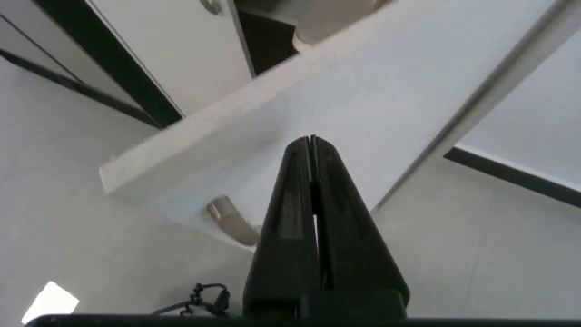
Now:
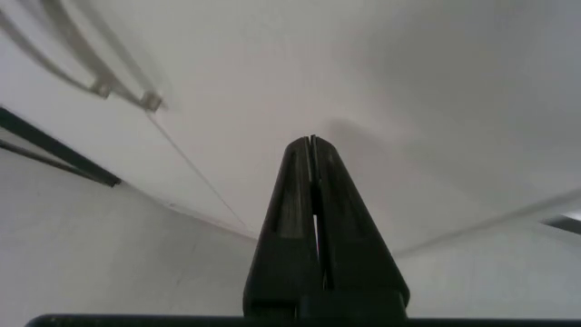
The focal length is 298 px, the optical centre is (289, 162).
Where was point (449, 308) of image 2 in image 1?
[456, 267]
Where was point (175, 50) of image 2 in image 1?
out of view
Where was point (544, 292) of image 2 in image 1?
[550, 263]
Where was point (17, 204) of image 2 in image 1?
[90, 141]
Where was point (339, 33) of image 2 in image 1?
out of view
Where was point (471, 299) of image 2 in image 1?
[478, 261]
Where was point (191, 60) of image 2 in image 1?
out of view
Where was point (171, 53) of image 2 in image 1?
out of view
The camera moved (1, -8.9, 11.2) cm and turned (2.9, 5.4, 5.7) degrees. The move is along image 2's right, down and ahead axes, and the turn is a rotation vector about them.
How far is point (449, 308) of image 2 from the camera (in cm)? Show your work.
Match in image 1: (456, 267)
Lens distortion: small
Corrected for the turn = (456, 267) rotated by (-2.9, -5.4, -5.7) degrees = (433, 263)
Disparity in y = 263 - 308 = -45 px
Pixels from centre = 263 - 162 = 101 px
Depth = (focal length * move down - pixels from centre * move ahead) / disparity = (298 * (-8.9) - 101 * 11.2) / (-45) = (-2652.2 - 1131.2) / (-45) = -3783.4 / (-45) = 84.1 cm
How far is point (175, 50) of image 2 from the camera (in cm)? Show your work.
Match in image 1: out of view, so can't triangulate
Depth: about 17.9 cm
